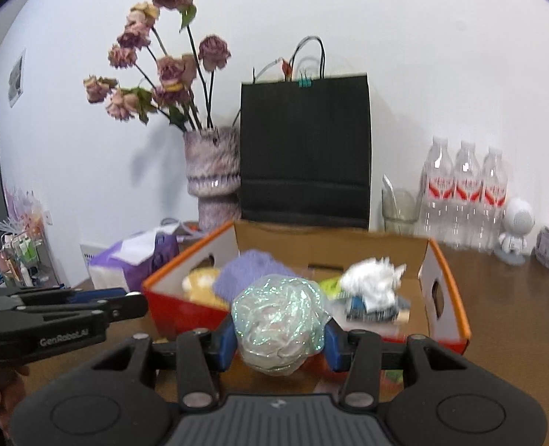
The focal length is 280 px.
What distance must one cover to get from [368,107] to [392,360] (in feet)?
1.42

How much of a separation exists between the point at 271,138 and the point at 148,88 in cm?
46.9

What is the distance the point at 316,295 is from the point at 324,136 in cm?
40.1

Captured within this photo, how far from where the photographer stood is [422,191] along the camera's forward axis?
0.50 meters

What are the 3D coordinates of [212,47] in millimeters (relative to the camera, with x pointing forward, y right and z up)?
(424, -113, 327)

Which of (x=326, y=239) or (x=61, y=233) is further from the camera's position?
(x=61, y=233)

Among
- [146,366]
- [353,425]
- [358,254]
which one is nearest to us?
[353,425]

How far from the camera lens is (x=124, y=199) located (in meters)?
0.88

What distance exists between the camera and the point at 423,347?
7.3cm

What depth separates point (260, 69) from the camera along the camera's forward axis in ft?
1.90

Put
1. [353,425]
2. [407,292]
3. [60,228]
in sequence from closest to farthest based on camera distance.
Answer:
1. [353,425]
2. [407,292]
3. [60,228]

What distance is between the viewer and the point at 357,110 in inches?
16.92

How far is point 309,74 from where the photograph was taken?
21.48 inches

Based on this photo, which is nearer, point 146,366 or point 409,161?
point 146,366

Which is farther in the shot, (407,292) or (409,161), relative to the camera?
(409,161)

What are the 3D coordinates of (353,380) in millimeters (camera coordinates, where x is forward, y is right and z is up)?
(61, 21, -40)

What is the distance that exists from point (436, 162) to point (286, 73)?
34.7 centimetres

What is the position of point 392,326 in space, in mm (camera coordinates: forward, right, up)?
(231, 113, -96)

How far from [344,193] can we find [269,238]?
0.525 ft

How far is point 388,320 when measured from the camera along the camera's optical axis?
23.3 centimetres

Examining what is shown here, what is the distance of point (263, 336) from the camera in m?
0.11

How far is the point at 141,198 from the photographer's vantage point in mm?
846

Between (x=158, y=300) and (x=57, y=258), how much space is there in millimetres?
1587
